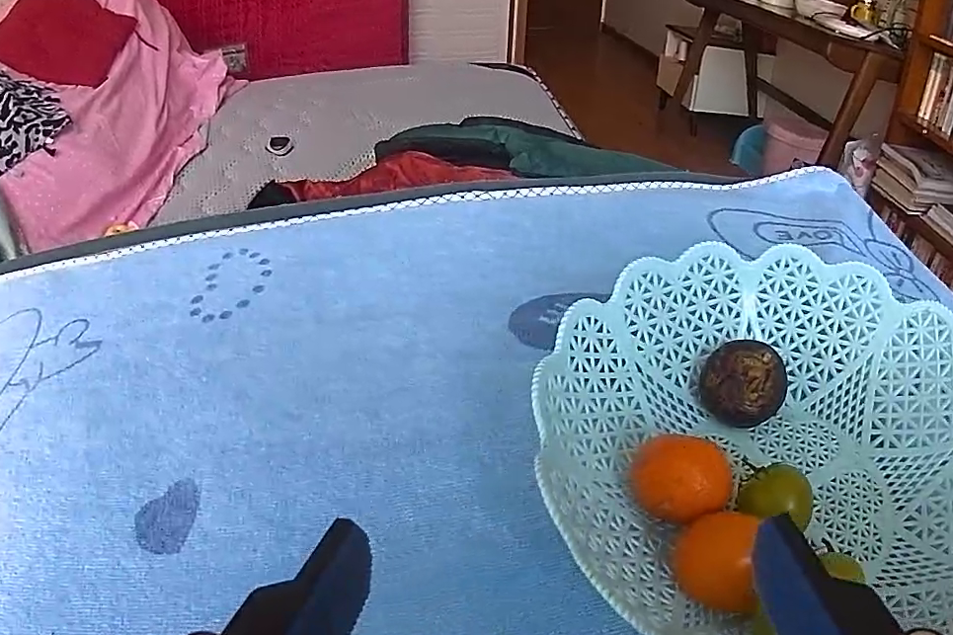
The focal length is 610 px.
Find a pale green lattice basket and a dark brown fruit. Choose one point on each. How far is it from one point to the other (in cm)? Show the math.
Pale green lattice basket: pixel (944, 403), depth: about 24.8 cm
Dark brown fruit: pixel (742, 383), depth: about 26.0 cm
Difference in the image plane: about 10.4 cm
Depth difference = 26.0 - 24.8 = 1.2 cm
Straight-line distance = sqrt(difference in the image plane^2 + depth difference^2) = sqrt(10.4^2 + 1.2^2) = 10.5 cm
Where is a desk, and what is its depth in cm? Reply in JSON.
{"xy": [793, 28], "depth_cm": 159.7}
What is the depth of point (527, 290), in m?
0.34
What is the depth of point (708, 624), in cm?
18.6
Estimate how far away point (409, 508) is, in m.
0.23
